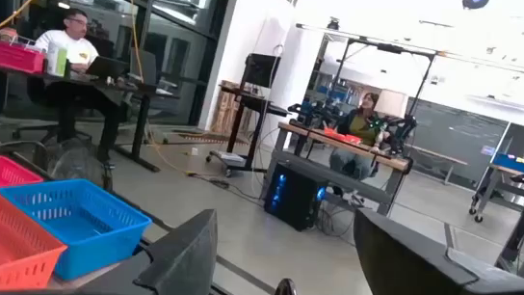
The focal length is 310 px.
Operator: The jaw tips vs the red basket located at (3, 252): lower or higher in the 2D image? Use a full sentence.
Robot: In the 2D image, the jaw tips appear higher than the red basket located at (3, 252).
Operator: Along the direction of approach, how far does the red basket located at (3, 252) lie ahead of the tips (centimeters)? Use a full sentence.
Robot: The forward offset of the red basket located at (3, 252) from the gripper's fingertips along the gripper's axis is 19.7 cm.
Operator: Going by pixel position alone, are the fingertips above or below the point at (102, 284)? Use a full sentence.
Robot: In the photo, the fingertips are above the point at (102, 284).
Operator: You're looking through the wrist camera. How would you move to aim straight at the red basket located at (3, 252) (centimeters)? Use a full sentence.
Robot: To point right at the red basket located at (3, 252), I need to shift 30.2 cm left and 15.7 cm down.
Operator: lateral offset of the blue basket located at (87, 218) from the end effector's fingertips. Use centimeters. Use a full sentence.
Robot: To line the gripper up with the blue basket located at (87, 218), it needs to move 26.9 cm left.
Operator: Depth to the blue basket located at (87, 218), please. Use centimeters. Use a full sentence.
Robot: The distance between the lens and the blue basket located at (87, 218) is 46.1 cm.
